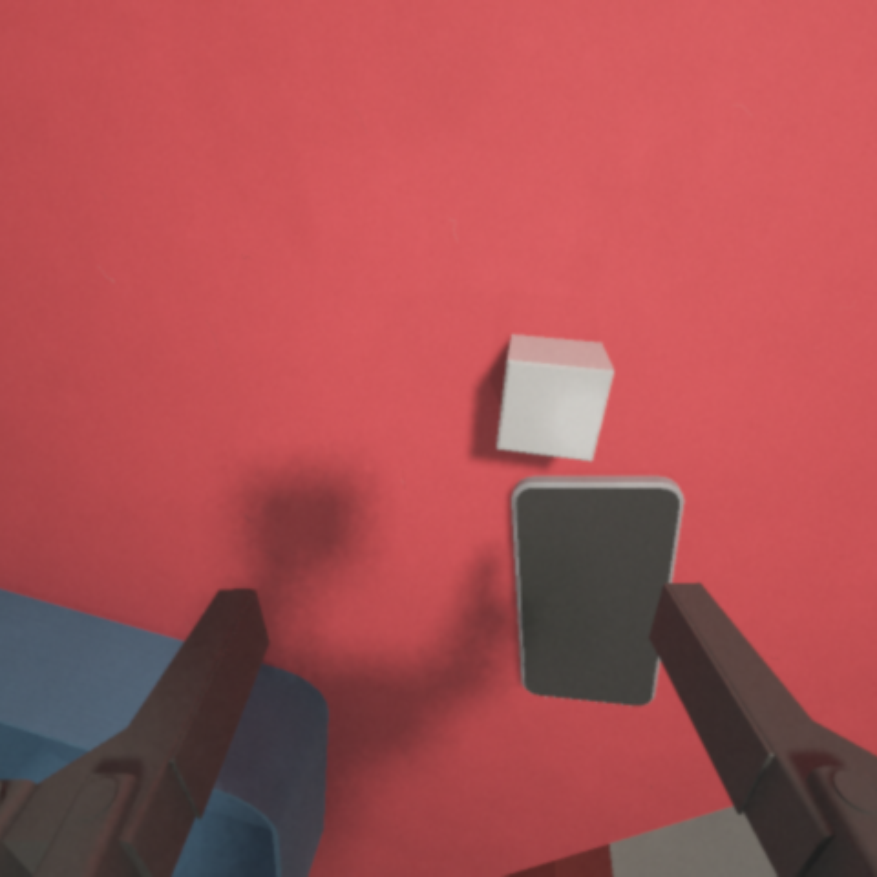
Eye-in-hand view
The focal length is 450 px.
1. Which is closer to your fingertips, the bin near column 83, row 706 or the block near column 554, row 397? Tell me briefly.
Should be the block.
2. Estimate how much forward motion is left before the fingertips draw level with the phone near column 592, row 583. [cm] Tell me briefly.
10.0 cm along the approach axis.
3. Is the target, pixel column 497, row 37, left or right of where the fingers are? Tell me briefly.
Right, I think.
